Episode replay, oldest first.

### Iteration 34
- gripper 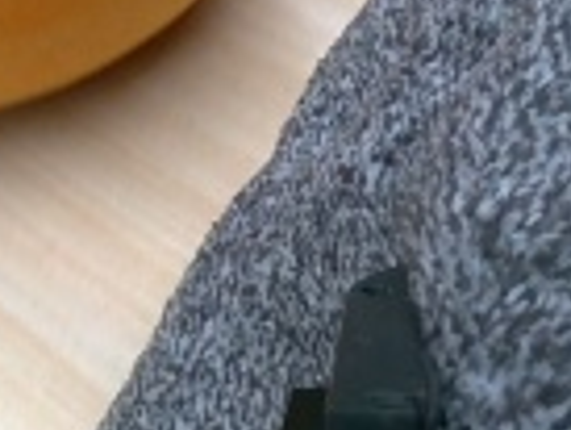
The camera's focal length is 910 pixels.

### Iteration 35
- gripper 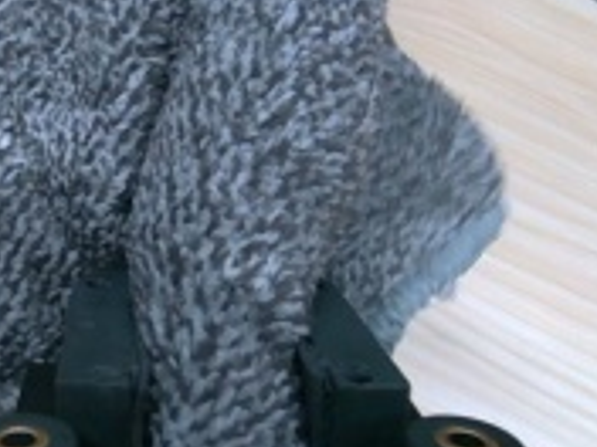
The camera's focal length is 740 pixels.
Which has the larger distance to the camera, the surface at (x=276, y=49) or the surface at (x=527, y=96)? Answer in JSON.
{"result": "surface at (x=527, y=96)"}
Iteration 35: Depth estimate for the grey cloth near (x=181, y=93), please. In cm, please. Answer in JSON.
{"result_cm": 8.5}
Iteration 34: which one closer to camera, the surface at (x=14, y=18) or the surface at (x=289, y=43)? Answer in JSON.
{"result": "surface at (x=14, y=18)"}
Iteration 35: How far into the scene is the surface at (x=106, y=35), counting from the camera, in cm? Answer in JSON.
{"result_cm": 8.7}
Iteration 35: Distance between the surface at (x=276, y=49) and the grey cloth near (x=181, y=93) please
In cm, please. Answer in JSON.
{"result_cm": 1.2}
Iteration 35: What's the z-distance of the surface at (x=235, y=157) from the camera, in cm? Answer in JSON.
{"result_cm": 8.2}
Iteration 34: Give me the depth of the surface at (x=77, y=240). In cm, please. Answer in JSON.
{"result_cm": 19.2}
